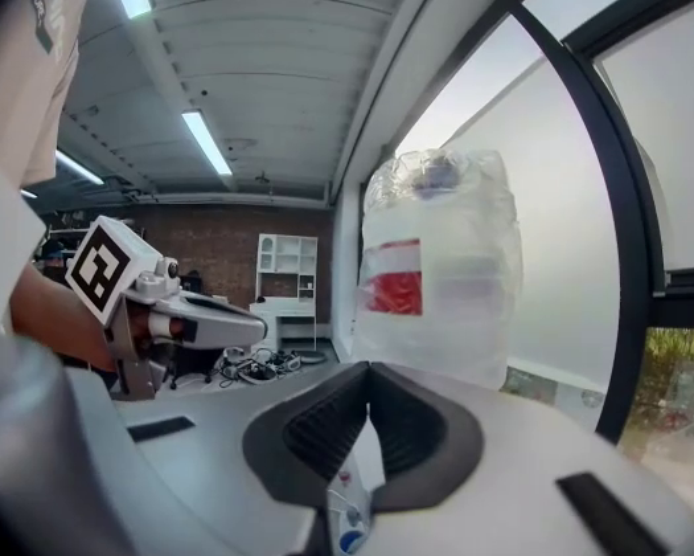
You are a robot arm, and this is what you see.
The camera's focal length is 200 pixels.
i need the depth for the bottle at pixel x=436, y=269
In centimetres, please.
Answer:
roughly 22.8 cm
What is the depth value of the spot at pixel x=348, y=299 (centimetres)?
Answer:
roughly 269.1 cm
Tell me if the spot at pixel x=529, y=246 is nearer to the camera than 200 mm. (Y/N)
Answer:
N
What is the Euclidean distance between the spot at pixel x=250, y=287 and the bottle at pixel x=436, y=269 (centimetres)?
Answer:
roughly 368.7 cm
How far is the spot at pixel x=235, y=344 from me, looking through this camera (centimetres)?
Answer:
roughly 17.6 cm
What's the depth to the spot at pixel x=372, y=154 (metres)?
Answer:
roughly 2.065 m
